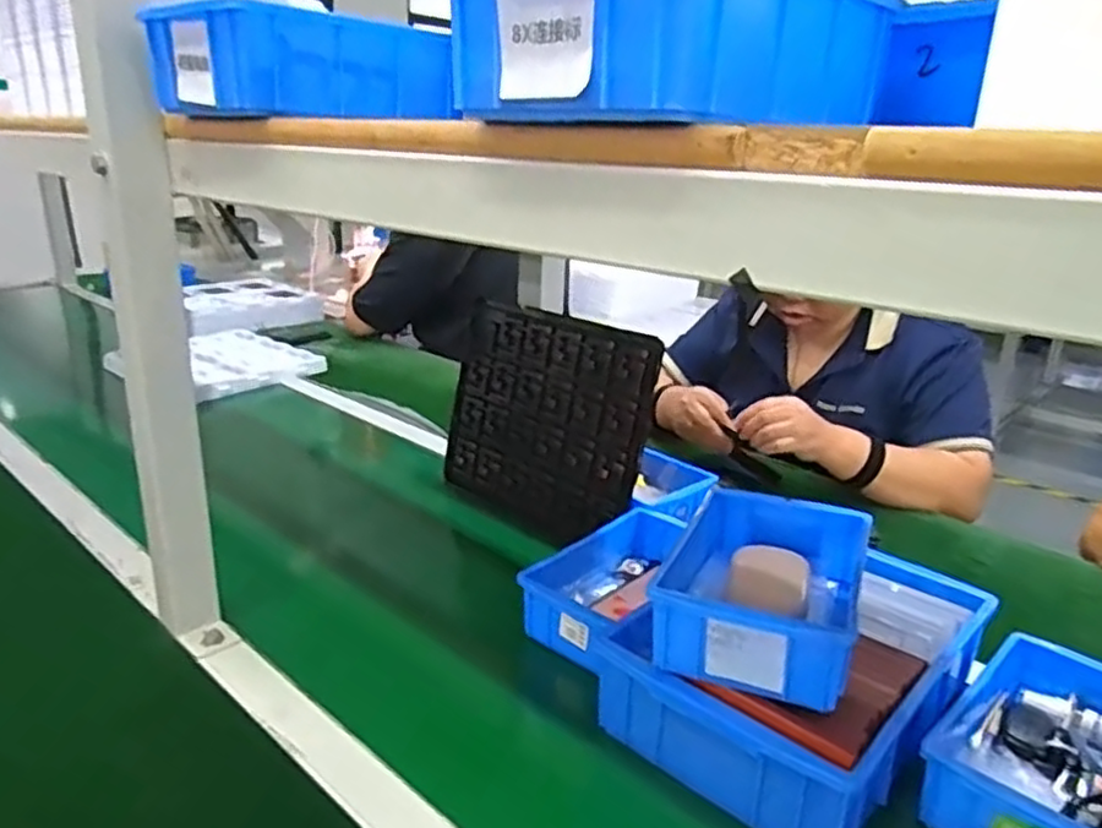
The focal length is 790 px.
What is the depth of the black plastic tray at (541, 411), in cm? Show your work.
Edges: (605, 325), (552, 544)
Physical size ≈ 26.9 cm
Apparent size = √((605 − 552)² + (544 − 325)²) = 225 px
Distance from the camera = focal length × physical size ÷ apparent size = 790 × 26.9 ÷ 225 = 94.4 cm
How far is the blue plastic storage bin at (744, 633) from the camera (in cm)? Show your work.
Edges: (648, 589), (857, 633)
Physical size ≈ 16.3 cm
Apparent size = √((857 − 648)² + (633 − 589)²) = 214 px
Distance from the camera = focal length × physical size ÷ apparent size = 790 × 16.3 ÷ 214 = 60.2 cm
